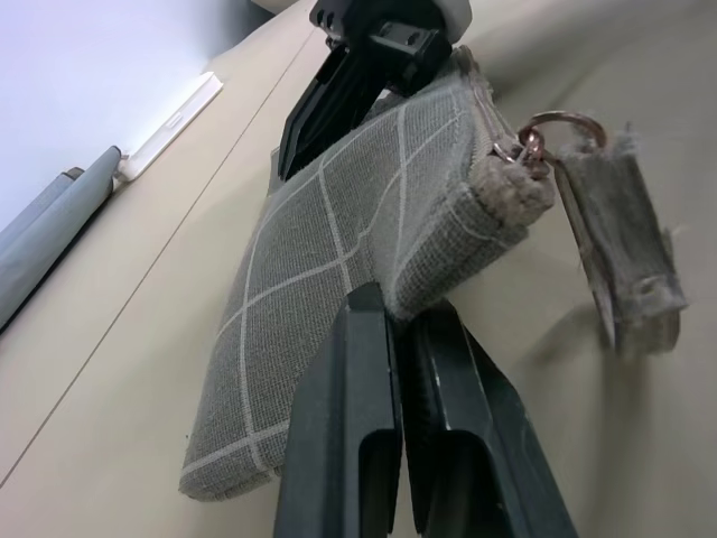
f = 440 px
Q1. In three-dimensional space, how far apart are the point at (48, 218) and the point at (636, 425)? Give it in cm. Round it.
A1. About 54 centimeters.

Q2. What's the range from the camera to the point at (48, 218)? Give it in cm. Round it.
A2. About 46 centimeters.

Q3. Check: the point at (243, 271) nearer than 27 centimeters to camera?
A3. Yes.

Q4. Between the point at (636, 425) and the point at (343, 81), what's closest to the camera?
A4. The point at (636, 425).

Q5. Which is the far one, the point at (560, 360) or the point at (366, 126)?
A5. The point at (366, 126).

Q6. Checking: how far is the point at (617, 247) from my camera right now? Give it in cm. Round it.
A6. About 10 centimeters.

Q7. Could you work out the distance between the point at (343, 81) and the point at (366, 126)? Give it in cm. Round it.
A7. About 5 centimeters.

